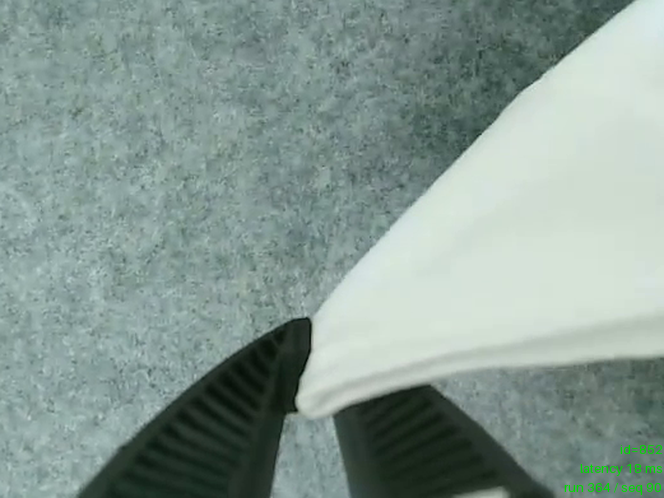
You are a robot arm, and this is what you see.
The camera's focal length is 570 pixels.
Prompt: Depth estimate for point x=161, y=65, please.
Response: 8.4 in

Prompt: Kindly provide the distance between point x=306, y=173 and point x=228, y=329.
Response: 2.6 in

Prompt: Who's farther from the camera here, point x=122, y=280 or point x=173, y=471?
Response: point x=122, y=280

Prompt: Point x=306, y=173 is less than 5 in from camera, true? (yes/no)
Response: no

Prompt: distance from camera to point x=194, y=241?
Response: 8.6 in

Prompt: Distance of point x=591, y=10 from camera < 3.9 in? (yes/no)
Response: no

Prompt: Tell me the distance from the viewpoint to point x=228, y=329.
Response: 8.6 in

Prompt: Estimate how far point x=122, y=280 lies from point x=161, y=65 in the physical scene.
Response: 3.3 in

